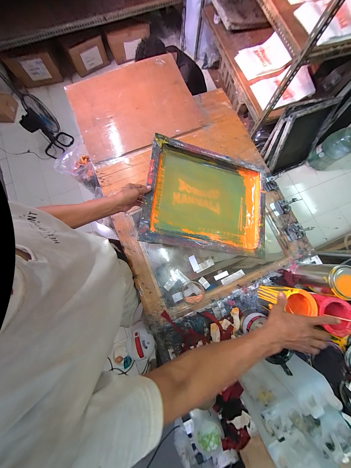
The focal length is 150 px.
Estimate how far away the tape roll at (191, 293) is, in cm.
57.9
